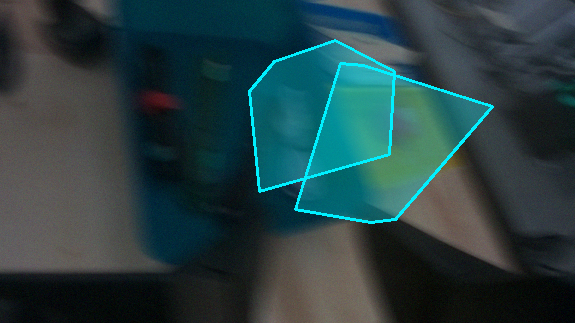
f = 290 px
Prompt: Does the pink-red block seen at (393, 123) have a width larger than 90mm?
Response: nope

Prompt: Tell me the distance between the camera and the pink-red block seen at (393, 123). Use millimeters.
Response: 380mm

